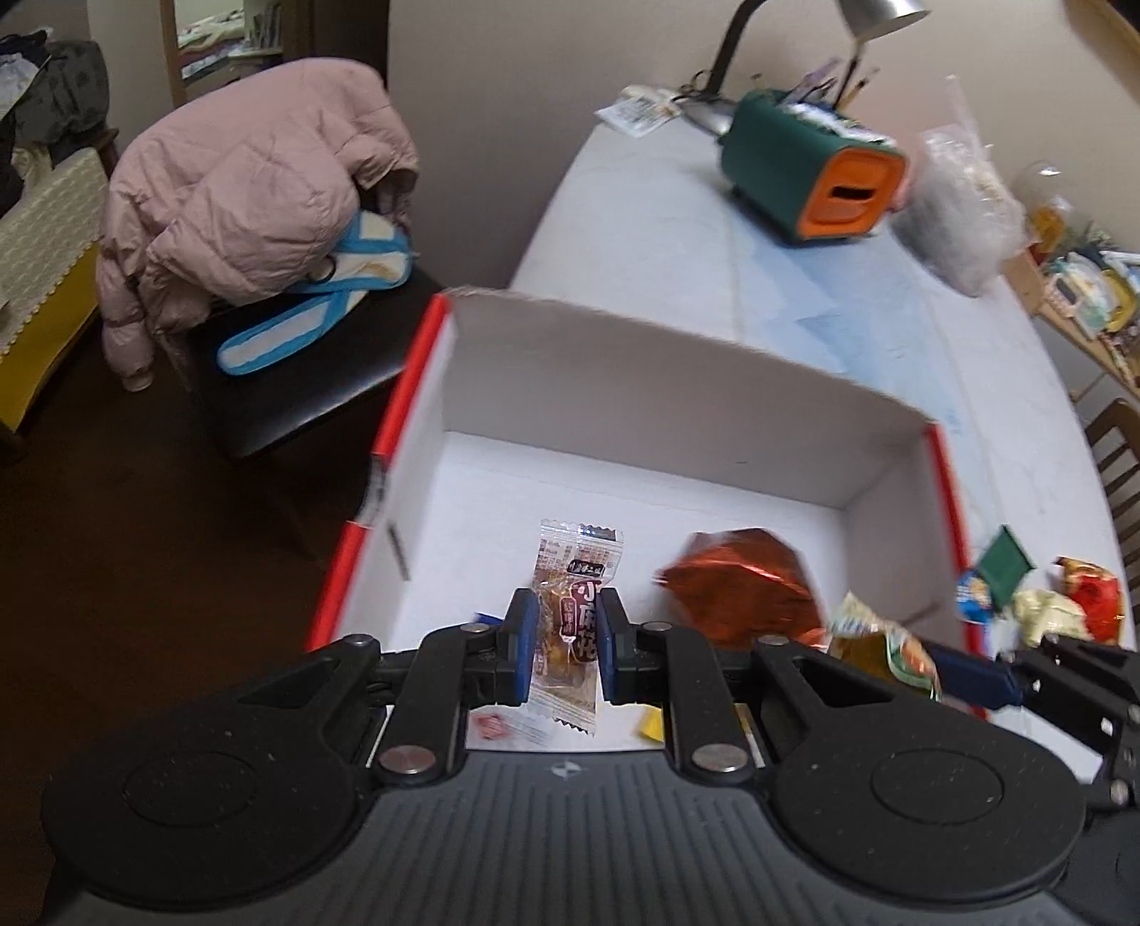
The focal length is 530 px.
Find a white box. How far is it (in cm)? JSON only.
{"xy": [528, 409], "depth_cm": 29.5}
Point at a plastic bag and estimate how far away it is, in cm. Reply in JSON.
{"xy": [960, 223], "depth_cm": 50.9}
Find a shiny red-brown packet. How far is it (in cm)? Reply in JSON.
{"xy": [742, 586], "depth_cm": 23.4}
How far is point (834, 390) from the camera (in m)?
0.251
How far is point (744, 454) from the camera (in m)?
0.303
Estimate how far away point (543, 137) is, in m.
0.924
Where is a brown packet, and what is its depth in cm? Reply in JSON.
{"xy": [579, 558], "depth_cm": 15.7}
